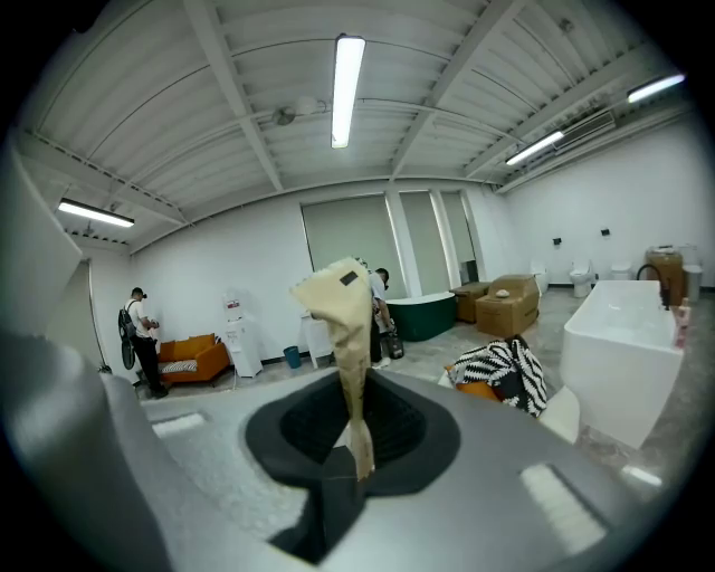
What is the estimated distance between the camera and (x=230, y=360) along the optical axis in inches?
95.91

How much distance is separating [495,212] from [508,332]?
3284 mm

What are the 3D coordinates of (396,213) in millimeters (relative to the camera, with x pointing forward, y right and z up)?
(2895, 681, 1305)

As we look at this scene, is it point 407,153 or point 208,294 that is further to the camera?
point 208,294

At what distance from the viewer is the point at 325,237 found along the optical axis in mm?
2823

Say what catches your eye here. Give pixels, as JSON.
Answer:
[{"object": "tan paper-wrapped toothbrush packet", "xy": [341, 325]}]

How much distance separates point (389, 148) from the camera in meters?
2.140

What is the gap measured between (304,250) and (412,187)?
2409mm

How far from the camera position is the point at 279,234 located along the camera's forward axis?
257.5 centimetres

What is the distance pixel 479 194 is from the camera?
3.206m

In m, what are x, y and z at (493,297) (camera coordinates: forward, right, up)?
(1.938, 1.835, -0.168)

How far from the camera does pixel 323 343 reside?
2.198 meters

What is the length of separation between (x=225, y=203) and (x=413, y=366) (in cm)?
367.6

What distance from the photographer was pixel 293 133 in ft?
4.953

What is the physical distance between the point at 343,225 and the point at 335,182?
73.7 centimetres

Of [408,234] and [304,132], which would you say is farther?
[408,234]

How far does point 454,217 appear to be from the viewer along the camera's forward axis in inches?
127.73

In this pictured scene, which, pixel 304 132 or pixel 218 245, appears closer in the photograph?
pixel 304 132
